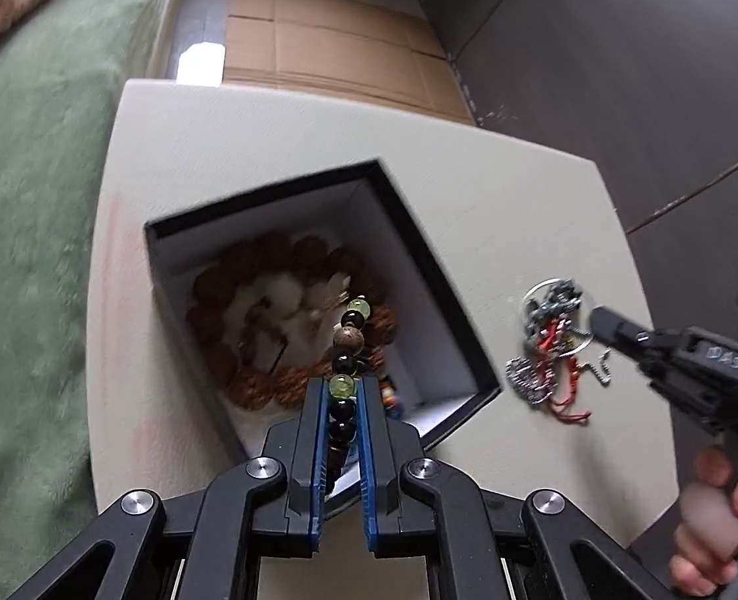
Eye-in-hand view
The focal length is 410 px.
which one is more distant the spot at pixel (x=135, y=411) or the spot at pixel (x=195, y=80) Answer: spot at pixel (x=195, y=80)
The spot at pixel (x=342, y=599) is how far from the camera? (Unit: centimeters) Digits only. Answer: 15.4
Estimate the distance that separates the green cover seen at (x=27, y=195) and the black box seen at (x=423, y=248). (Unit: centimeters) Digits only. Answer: 19.8
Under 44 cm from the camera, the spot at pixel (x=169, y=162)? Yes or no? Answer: Yes.
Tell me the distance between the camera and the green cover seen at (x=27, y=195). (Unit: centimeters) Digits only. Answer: 14.7
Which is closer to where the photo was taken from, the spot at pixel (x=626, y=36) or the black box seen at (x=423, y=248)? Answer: black box seen at (x=423, y=248)
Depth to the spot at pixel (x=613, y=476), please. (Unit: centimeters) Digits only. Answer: 24.9
